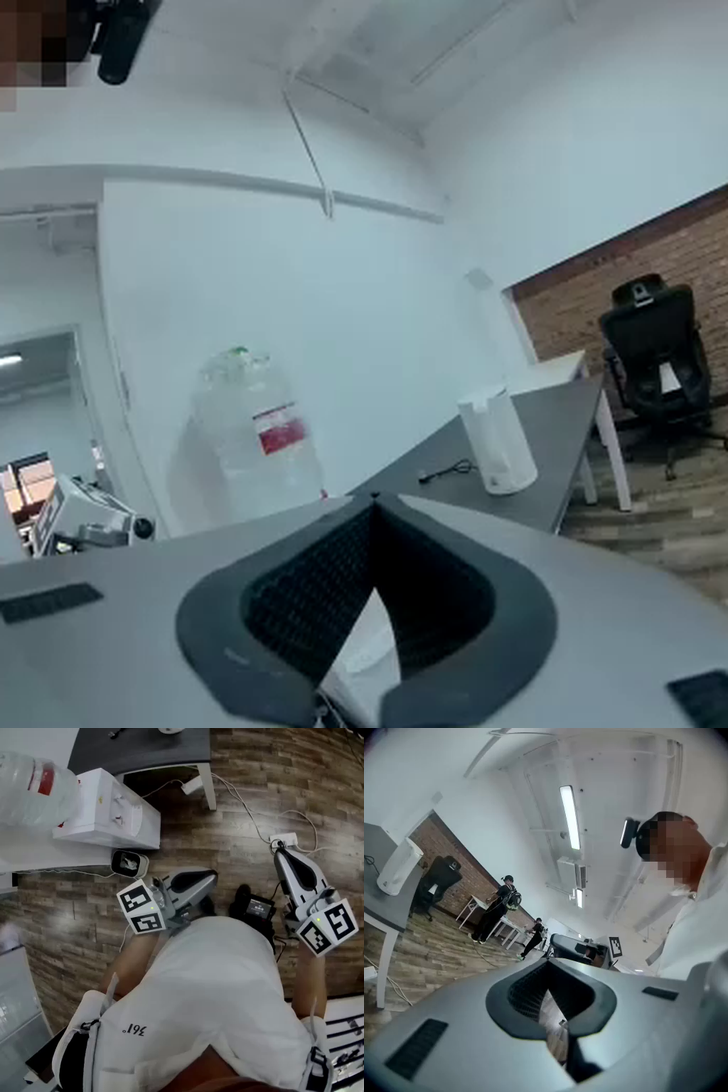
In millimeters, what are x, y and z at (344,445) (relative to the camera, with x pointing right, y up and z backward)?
(-74, -322, -1230)

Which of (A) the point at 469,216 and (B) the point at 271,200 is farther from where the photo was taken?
(A) the point at 469,216

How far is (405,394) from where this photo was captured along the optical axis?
4.909ft

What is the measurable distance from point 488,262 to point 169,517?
2663 mm

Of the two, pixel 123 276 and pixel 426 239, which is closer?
pixel 123 276

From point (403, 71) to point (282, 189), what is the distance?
157.4 centimetres

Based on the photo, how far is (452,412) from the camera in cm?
169.2

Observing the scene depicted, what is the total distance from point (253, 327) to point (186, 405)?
1.214 ft

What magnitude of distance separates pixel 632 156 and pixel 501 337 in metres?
1.694

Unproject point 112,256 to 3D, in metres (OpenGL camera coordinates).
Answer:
(-0.835, 0.341, -0.842)

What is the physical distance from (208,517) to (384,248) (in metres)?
1.503

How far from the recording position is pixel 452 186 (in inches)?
97.98

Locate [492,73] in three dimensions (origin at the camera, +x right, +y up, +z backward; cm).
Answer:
(114.1, 256.3, -199.1)

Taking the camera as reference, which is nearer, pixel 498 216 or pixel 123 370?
pixel 123 370

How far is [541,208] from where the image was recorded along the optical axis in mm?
2084

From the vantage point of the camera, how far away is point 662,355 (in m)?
1.293

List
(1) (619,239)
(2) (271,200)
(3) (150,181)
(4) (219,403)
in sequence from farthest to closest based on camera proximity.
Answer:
(1) (619,239) → (2) (271,200) → (3) (150,181) → (4) (219,403)

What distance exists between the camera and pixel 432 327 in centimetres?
175.5

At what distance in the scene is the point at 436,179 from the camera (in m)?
2.375

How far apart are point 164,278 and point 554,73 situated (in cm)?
310.3

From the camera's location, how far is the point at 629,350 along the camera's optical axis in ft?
4.686

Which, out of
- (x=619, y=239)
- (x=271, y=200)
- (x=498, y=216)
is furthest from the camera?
(x=498, y=216)

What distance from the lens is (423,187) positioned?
208.1 cm
